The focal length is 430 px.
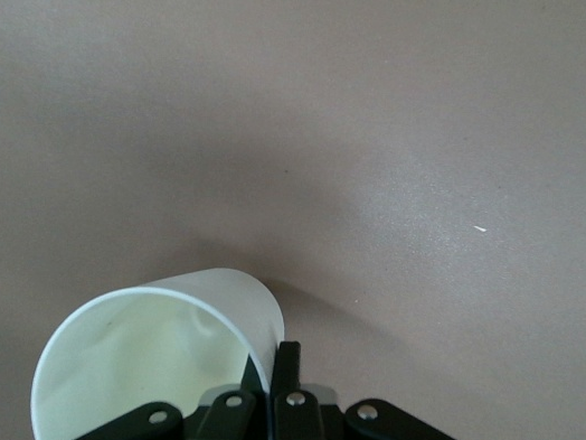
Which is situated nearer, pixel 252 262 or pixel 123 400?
pixel 123 400

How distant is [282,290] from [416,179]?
0.295 feet

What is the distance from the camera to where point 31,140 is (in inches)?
9.17

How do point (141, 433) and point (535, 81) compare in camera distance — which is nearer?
point (141, 433)

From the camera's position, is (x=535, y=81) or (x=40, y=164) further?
(x=40, y=164)

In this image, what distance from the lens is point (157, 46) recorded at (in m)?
0.224

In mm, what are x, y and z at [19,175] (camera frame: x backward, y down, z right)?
(-235, -24, -148)

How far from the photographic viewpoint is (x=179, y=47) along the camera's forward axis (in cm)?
22.3

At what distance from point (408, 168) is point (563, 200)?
7.9 centimetres

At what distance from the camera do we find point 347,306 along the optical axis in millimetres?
226

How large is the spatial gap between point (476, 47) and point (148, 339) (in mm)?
209

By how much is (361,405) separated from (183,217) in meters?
0.148

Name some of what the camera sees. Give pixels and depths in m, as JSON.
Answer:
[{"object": "cup", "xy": [156, 368], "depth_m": 0.190}]

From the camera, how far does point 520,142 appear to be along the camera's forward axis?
21.3 centimetres

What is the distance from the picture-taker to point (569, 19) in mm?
207

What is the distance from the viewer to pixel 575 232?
0.214 meters

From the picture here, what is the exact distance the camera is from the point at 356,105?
21.8cm

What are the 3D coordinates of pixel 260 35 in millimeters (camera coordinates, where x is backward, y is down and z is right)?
(-219, -95, -17)
